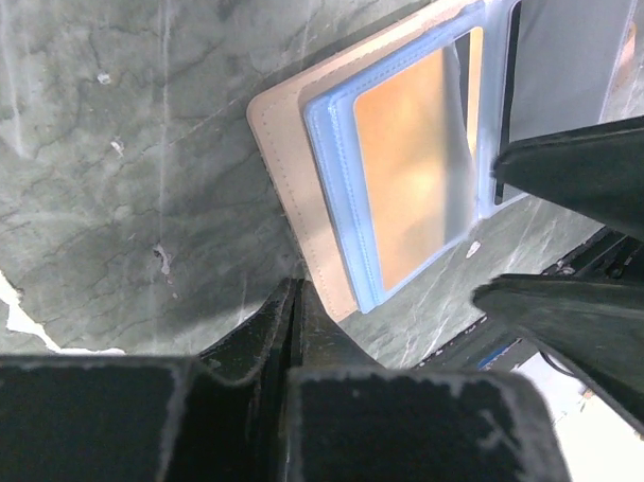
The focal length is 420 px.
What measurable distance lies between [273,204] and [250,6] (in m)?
0.055

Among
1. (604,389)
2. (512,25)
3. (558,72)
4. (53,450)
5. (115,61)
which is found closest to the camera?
(53,450)

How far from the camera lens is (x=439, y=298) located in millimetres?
225

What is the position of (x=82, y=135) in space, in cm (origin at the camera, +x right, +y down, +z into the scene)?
(-5.2, -2.3, 8.9)

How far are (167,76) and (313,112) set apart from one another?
3.7 cm

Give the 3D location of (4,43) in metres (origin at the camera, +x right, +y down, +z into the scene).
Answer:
(-0.058, -0.036, 0.074)

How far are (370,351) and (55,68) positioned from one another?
17.8cm

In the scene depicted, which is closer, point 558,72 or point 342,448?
point 342,448

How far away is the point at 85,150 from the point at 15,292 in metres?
0.040

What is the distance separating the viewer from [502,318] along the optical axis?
110 mm

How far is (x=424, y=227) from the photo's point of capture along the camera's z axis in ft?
0.543

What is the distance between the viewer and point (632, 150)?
124mm

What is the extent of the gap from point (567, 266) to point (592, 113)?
155 millimetres

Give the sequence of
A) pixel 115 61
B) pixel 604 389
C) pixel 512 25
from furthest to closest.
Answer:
pixel 512 25, pixel 604 389, pixel 115 61

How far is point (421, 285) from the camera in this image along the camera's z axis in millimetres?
206

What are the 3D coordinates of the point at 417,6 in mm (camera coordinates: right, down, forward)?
(28, -68, 120)

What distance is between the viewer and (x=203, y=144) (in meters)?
0.106

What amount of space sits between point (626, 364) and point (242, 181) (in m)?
0.111

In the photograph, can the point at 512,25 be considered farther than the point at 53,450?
Yes

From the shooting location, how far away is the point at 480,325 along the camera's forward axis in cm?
27.5

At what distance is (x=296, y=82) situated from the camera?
0.109 m

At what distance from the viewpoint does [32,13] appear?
7.4 cm
